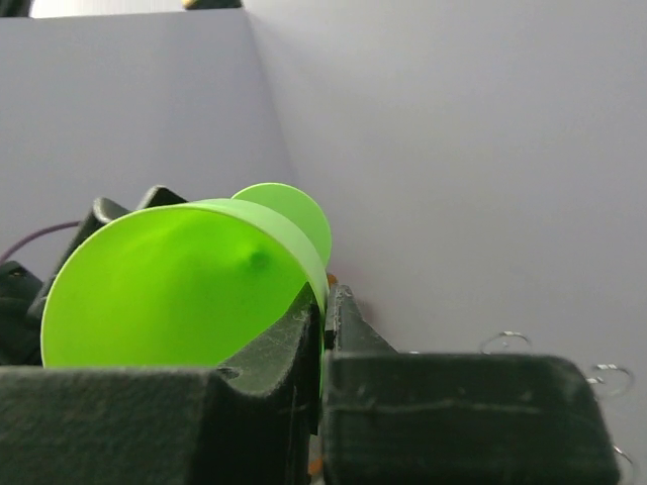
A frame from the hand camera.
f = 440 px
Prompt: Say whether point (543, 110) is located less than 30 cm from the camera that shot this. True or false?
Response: False

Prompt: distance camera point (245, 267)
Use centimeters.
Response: Approx. 18.9 cm

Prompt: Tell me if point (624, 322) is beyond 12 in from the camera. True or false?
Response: True

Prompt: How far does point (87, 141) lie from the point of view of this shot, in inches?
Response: Approx. 29.6 in

